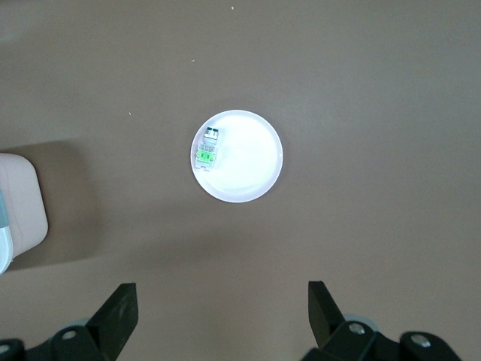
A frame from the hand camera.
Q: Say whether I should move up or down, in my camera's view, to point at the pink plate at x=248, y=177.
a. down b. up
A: b. up
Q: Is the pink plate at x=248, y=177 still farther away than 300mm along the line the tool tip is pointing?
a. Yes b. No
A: a. Yes
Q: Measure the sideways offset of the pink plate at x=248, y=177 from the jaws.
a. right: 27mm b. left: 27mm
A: a. right: 27mm
